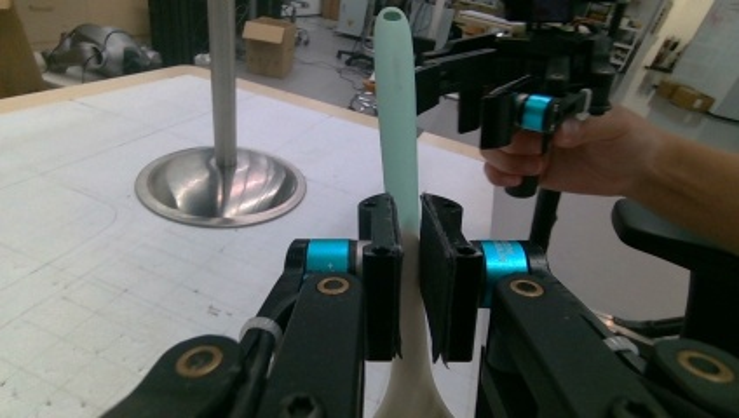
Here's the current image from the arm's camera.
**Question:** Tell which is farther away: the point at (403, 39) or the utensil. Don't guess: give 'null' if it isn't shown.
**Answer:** The point at (403, 39)

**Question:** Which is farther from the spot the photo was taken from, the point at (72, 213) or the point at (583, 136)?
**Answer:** The point at (72, 213)

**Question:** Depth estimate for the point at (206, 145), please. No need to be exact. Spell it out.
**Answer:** Sixteen inches

